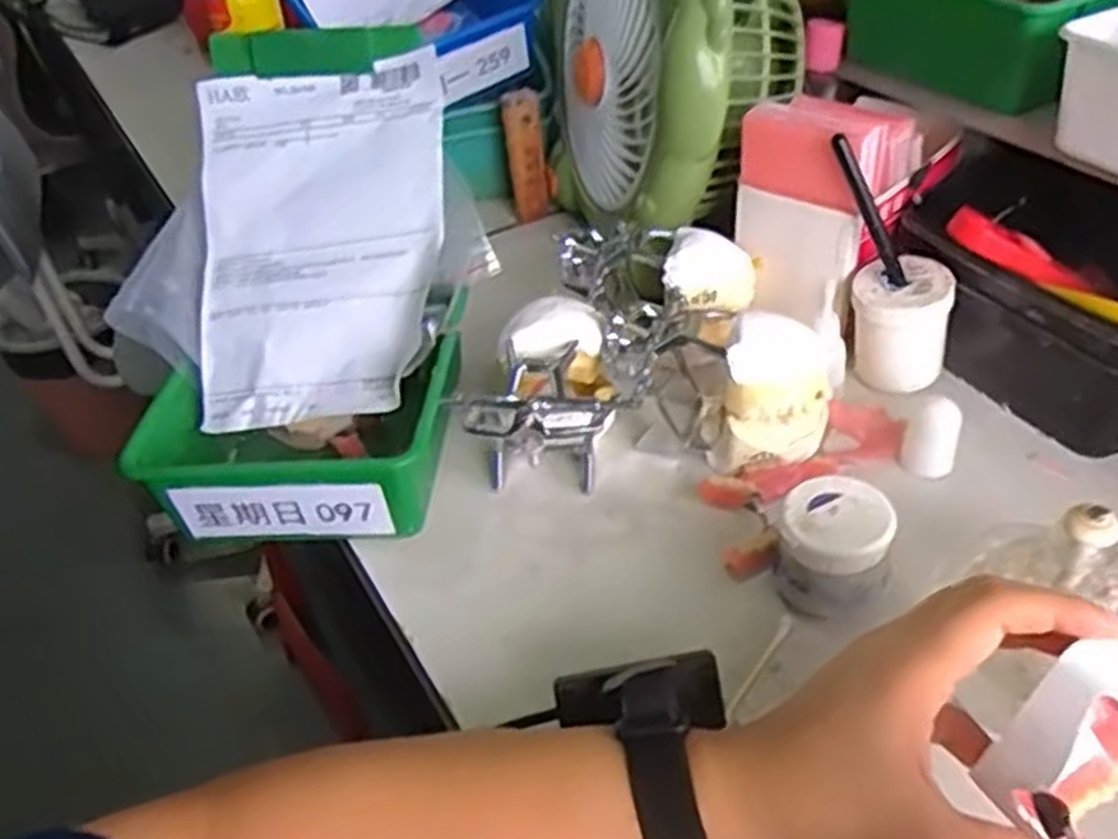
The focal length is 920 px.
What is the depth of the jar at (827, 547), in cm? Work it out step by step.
Edge pixels: (835, 475), (835, 619)
Real size ≈ 7.1 cm
Size in pixels = 619 - 475 = 144 px
Depth = focal length · real size / size in pixels = 920 · 7.1 / 144 = 45.4 cm
